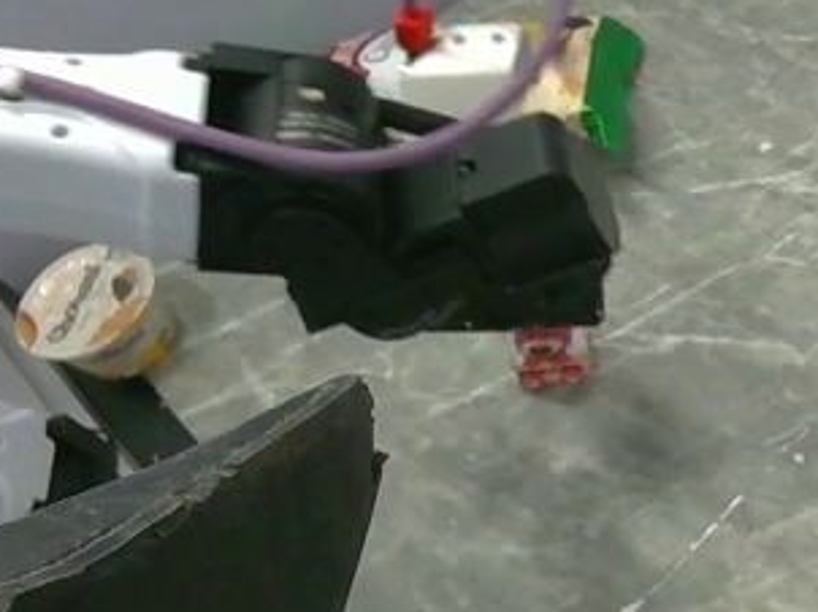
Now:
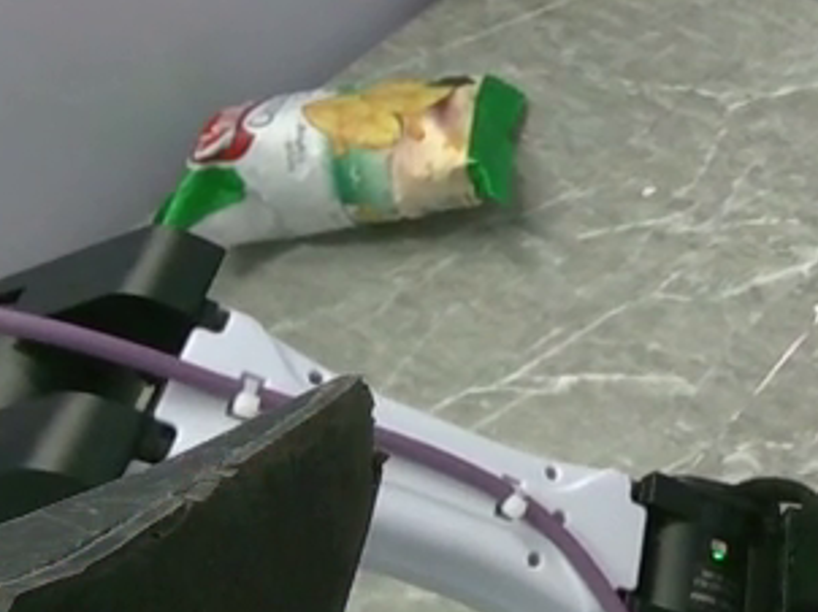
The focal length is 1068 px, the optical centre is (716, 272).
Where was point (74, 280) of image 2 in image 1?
moved
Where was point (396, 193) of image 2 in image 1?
hidden
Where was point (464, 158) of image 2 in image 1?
[579, 104]
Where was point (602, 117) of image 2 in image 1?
[720, 66]
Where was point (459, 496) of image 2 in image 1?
moved
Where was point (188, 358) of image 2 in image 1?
moved
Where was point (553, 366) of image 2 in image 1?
[659, 325]
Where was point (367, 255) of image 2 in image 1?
hidden
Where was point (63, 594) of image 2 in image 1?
on the gripper
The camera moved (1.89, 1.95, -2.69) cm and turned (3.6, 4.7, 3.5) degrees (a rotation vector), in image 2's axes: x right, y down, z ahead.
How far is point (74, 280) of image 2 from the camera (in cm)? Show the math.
Same point in image 1: it moved, so can't triangulate
Estimated depth ≈ 35.0 cm
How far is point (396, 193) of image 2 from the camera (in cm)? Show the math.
Same point in image 1: hidden, so can't triangulate
Estimated depth ≈ 77.7 cm
